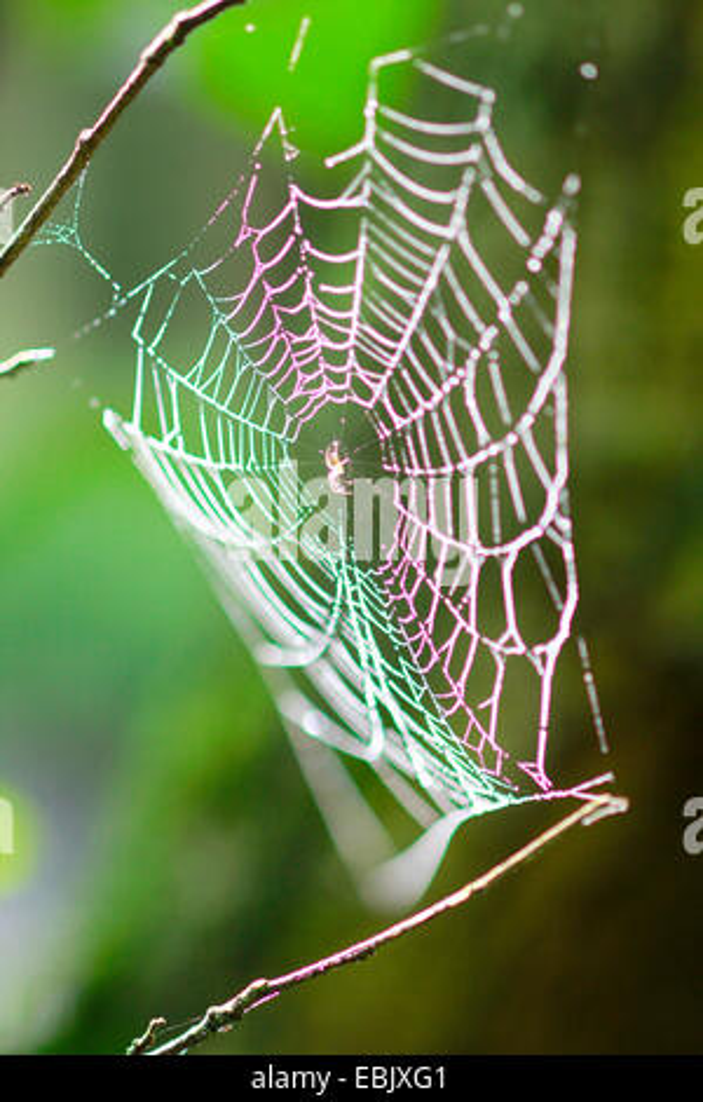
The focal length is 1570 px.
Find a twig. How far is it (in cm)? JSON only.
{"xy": [364, 946], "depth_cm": 38.0}
